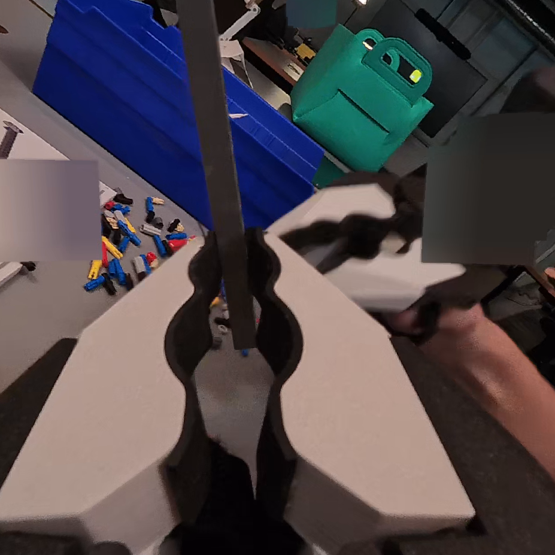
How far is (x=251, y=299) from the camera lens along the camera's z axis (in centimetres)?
14.1

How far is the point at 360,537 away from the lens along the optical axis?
64mm

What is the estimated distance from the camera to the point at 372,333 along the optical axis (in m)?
0.099

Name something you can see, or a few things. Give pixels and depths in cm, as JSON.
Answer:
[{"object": "long dark grey beam", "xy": [206, 69], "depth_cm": 11.2}, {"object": "green felt bag", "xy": [356, 100], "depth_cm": 132.4}, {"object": "ribbed blue plastic bin", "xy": [139, 87], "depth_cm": 42.9}]

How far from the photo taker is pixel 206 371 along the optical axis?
0.318 m

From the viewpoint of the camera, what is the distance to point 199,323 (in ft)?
0.338
